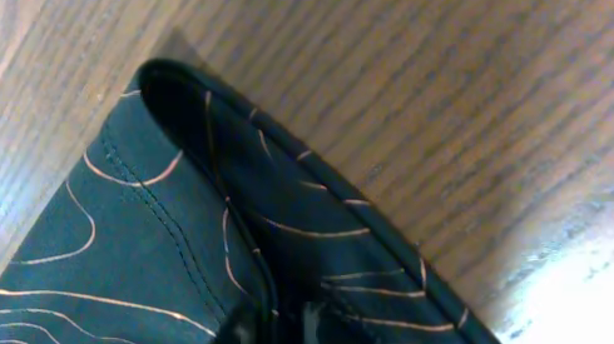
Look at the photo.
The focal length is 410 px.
**Find the distance between the surface at (x=519, y=1) and the camera.
(A) 21 mm
(B) 147 mm
(C) 40 mm
(D) 77 mm**
D

**distance from camera to the surface at (x=85, y=53)?
(A) 68 mm
(B) 107 mm**
B

**Report the depth value at the surface at (x=514, y=136).
(A) 193 mm
(B) 81 mm
(C) 125 mm**
B

**From this vantage point, how far off is the surface at (x=157, y=4)?
(A) 49 mm
(B) 98 mm**
B

**How far is the surface at (x=519, y=1) located from the surface at (x=514, y=136)?
(A) 25 mm
(B) 50 mm**
A

